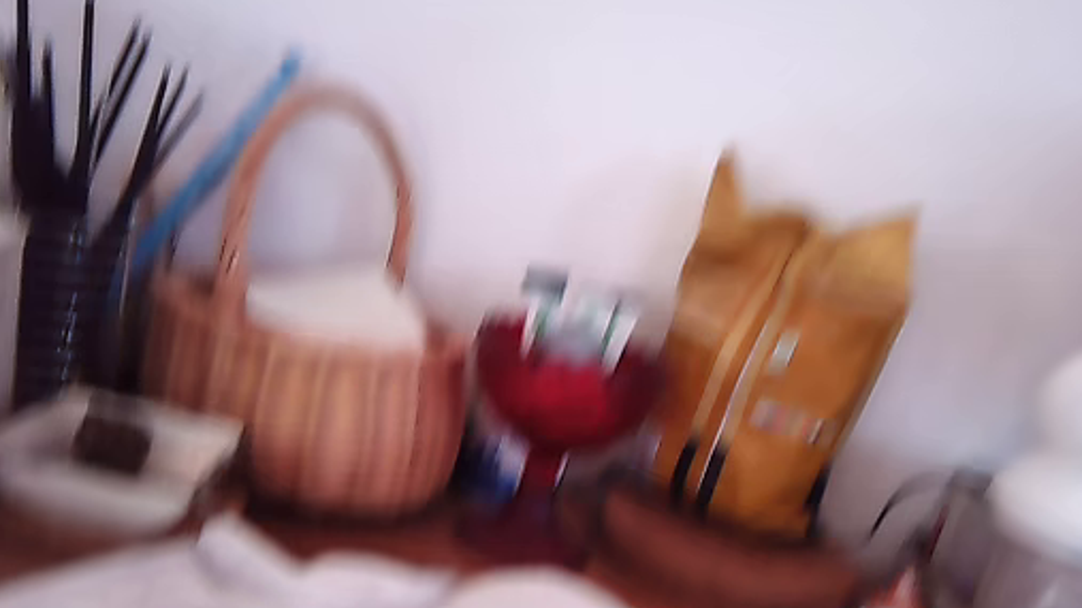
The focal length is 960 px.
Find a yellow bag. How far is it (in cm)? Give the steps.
Position in the image: (792, 308)
Endpoints: (720, 515), (816, 226)
Apparent size = √((816 − 720)² + (515 − 226)²) = 305 px
Physical size ≈ 20.4 cm
Depth = focal length × physical size / apparent size = 960 × 20.4 / 305 = 64.2 cm
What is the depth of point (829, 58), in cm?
66.7
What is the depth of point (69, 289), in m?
0.58
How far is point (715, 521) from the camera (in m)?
0.68
